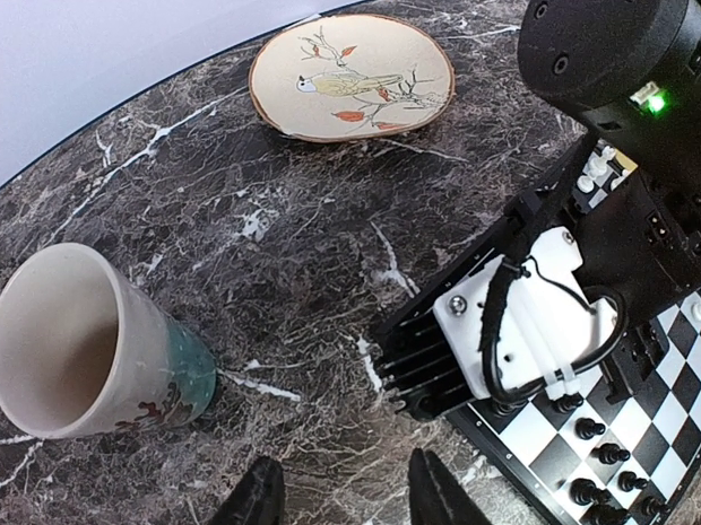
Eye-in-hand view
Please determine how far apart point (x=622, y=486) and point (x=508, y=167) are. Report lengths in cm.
27.9 centimeters.
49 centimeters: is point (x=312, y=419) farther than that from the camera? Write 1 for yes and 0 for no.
0
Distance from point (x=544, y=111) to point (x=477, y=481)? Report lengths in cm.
35.1 centimeters.
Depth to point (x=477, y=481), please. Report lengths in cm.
22.7 centimeters.
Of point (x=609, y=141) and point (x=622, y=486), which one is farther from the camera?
Point (x=622, y=486).
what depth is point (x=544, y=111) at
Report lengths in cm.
35.1 centimeters.
